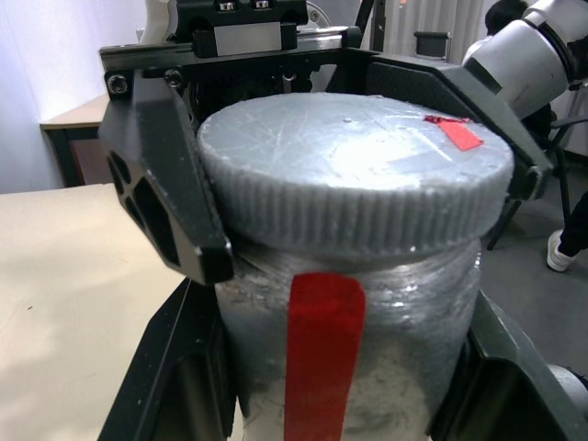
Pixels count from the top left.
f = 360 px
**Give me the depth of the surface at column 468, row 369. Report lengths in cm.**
6.0

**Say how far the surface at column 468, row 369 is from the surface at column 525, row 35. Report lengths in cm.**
25.9

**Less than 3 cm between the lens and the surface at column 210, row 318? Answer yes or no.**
No

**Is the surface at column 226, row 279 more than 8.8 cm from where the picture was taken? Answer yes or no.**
No

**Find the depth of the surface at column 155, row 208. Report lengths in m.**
0.059

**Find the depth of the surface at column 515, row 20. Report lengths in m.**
0.243

